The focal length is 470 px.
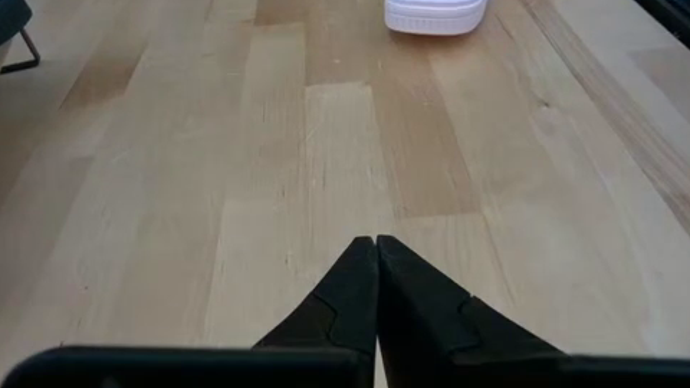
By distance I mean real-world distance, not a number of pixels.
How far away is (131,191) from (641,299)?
0.890ft

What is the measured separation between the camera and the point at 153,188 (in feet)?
0.903

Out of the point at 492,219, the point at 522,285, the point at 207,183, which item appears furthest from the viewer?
the point at 207,183

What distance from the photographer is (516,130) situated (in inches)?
11.55

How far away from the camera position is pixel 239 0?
1.465ft

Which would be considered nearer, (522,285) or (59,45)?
(522,285)

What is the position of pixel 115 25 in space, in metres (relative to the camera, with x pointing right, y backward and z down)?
(-0.220, -0.430, -0.162)

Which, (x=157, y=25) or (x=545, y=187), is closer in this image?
(x=545, y=187)

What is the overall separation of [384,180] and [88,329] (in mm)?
170

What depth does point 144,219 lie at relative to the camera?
259mm

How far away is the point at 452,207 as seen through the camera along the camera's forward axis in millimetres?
254

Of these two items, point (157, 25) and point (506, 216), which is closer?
point (506, 216)

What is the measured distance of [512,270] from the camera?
0.739 feet

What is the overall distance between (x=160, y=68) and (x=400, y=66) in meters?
0.193

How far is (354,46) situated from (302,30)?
0.181 feet

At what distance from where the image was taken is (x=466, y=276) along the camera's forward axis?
224 millimetres

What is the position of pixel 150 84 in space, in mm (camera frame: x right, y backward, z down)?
(-153, -355, -86)

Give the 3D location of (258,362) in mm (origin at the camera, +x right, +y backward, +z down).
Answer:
(-6, -34, 12)

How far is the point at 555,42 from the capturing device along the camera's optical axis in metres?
0.360

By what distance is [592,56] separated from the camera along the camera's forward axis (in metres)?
0.345

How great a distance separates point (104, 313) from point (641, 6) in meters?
0.458

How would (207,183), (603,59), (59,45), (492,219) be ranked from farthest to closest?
(59,45), (603,59), (207,183), (492,219)

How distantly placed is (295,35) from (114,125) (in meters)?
0.166
